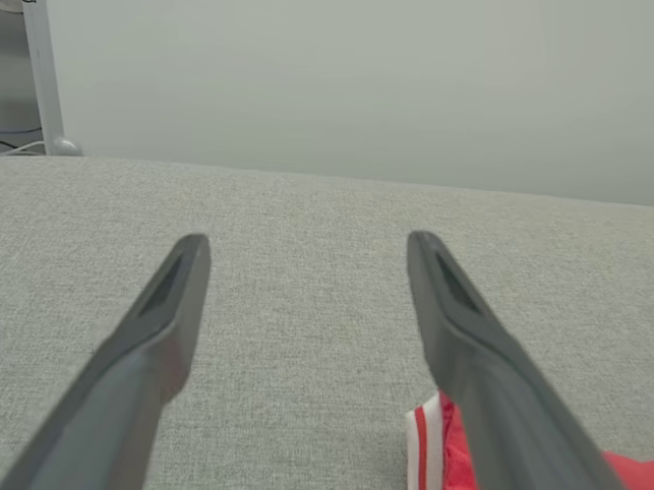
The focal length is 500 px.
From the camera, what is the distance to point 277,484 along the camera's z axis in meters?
0.20

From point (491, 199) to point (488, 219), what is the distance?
0.04 m

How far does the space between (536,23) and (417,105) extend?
0.15m

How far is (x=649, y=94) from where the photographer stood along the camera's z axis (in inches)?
23.31

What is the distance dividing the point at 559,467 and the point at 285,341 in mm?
194

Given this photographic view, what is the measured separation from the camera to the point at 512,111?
60.2 centimetres

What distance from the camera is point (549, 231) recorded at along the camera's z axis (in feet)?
1.26

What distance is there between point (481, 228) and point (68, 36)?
49.5cm

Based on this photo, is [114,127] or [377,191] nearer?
[377,191]

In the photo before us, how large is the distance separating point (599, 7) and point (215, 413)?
1.868 ft

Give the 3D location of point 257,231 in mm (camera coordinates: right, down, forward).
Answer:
(-45, -9, 323)

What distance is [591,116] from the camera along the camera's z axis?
23.92 inches

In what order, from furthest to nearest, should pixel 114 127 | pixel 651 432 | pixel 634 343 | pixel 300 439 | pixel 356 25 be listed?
1. pixel 114 127
2. pixel 356 25
3. pixel 634 343
4. pixel 651 432
5. pixel 300 439

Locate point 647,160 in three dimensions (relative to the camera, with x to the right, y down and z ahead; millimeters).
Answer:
(404, -108, 645)

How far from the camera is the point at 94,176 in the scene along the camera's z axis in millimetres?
360

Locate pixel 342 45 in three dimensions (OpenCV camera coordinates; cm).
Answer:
(1.8, -22.6, 54.9)

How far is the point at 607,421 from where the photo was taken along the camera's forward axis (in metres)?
0.24

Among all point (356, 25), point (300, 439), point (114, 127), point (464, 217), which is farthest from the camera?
point (114, 127)

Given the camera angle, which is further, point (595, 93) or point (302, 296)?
point (595, 93)

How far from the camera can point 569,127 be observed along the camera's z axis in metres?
0.61

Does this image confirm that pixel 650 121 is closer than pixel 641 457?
No

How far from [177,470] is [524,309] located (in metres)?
0.21

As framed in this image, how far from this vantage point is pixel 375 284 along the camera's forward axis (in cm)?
29.7
